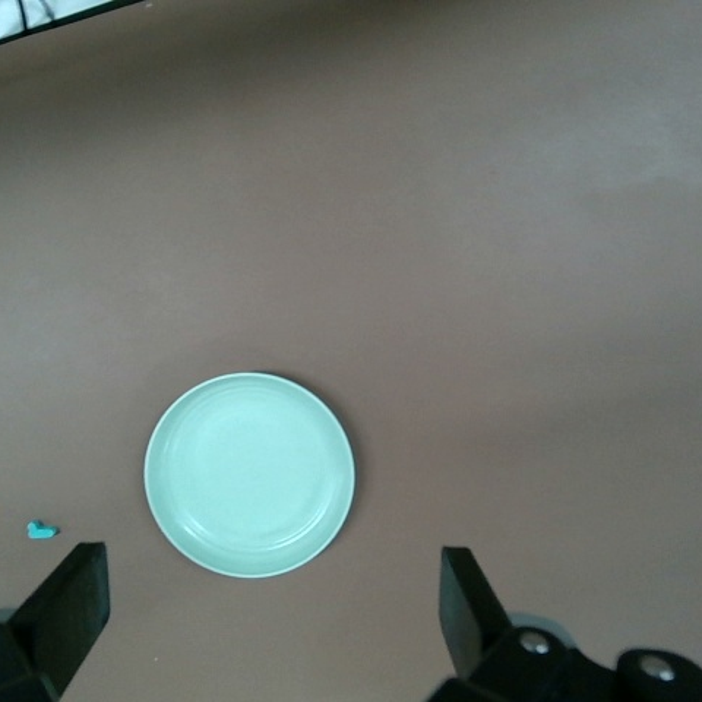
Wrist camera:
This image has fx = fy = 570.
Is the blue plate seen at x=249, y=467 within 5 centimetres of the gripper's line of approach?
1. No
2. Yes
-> 1. No
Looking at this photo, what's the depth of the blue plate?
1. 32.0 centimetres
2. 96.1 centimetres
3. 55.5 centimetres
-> 3. 55.5 centimetres
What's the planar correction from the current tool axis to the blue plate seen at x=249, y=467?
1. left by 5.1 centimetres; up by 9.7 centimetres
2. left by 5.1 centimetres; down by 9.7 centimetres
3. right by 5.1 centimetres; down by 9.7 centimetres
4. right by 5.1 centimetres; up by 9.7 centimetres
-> 2. left by 5.1 centimetres; down by 9.7 centimetres
